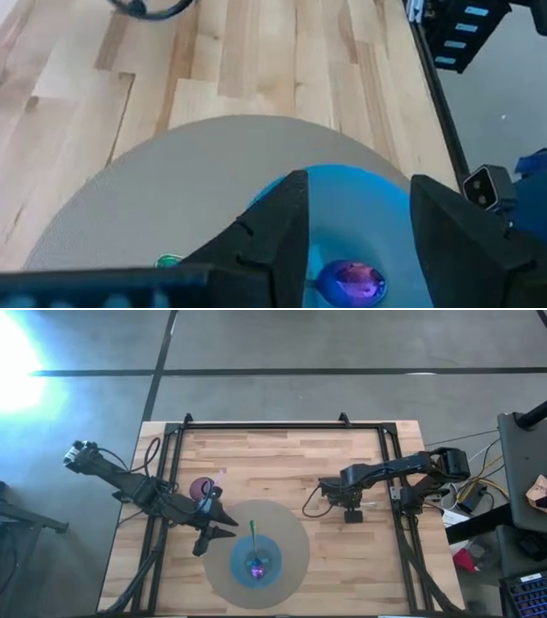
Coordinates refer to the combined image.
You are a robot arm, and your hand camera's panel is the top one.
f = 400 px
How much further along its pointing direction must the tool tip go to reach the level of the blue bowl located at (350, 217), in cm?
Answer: Roughly 21.9 cm ahead of the tips.
